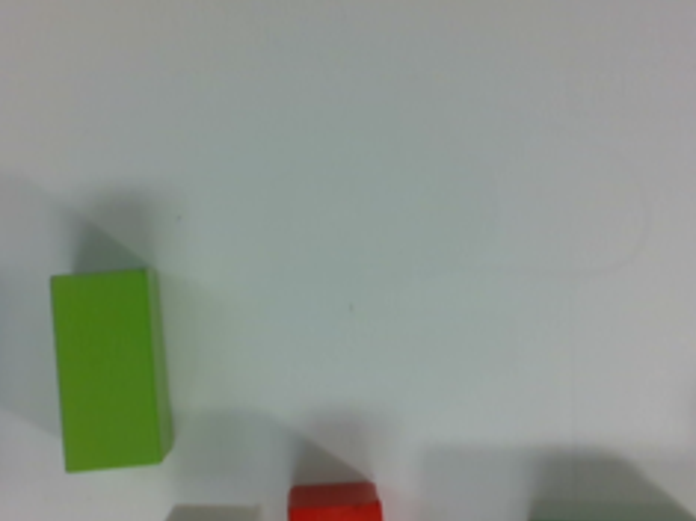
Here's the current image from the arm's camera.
depth of the surface at (90, 10) (cm) = 29.8
the surface at (481, 392) camera range (cm) = 30.4
the surface at (427, 442) depth (from camera) (cm) = 30.3
depth of the surface at (170, 173) (cm) = 29.9
3D dist the surface at (309, 190) to the surface at (427, 442) (cm) = 9.3
estimated 3D distance, the surface at (170, 173) to the surface at (297, 407) (cm) = 8.9
the surface at (297, 407) distance from viewpoint (cm) = 30.1
